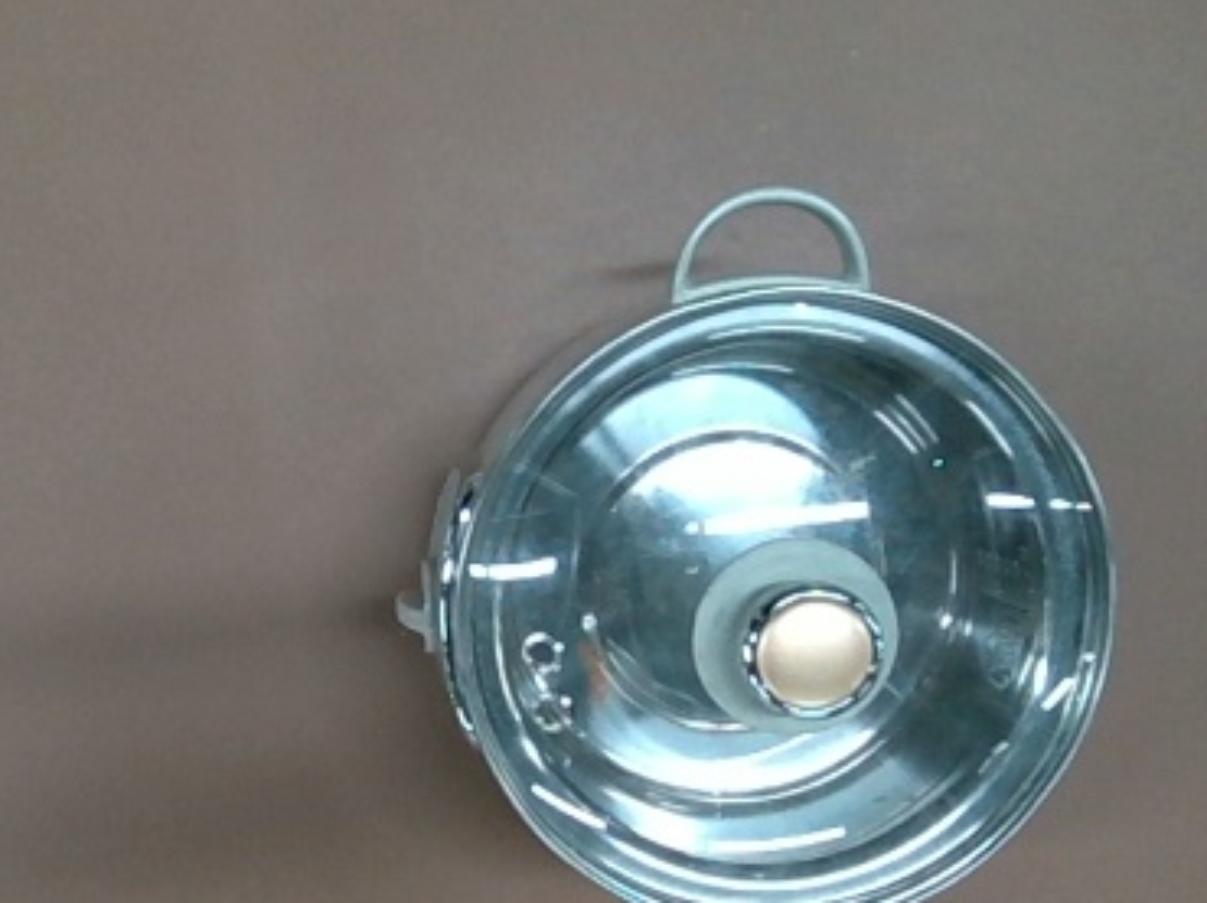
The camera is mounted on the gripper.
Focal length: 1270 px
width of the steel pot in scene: 9.6in
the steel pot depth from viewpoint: 16.5in
